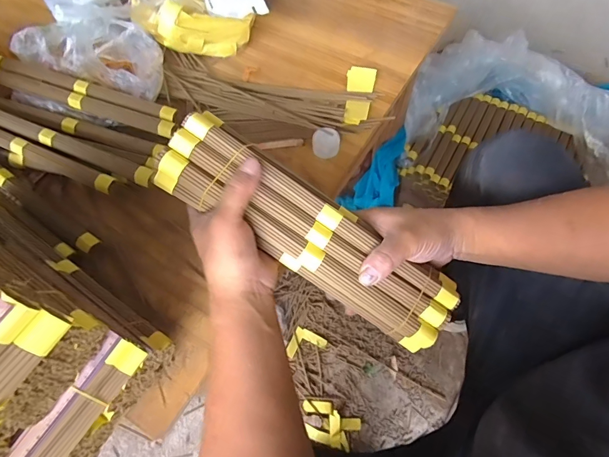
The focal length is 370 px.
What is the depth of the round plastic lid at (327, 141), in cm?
51.4
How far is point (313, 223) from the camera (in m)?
0.348
